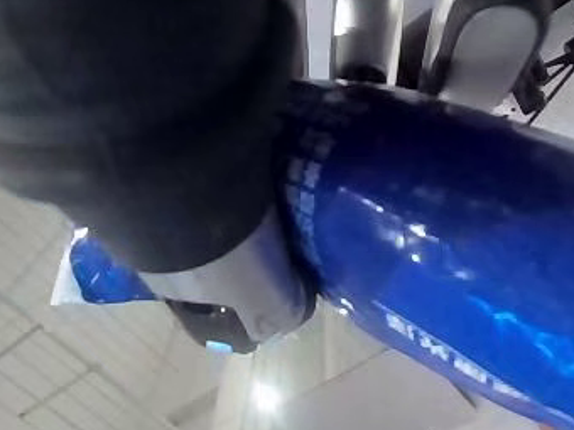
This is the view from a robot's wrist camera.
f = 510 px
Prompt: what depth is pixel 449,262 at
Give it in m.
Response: 0.078 m

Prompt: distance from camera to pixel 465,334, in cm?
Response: 8.0 cm

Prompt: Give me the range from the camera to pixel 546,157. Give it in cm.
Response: 7.8 cm

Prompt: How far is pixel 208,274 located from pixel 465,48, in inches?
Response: 2.9 in

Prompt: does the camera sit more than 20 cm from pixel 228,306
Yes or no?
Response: no

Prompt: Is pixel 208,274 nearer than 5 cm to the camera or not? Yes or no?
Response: no

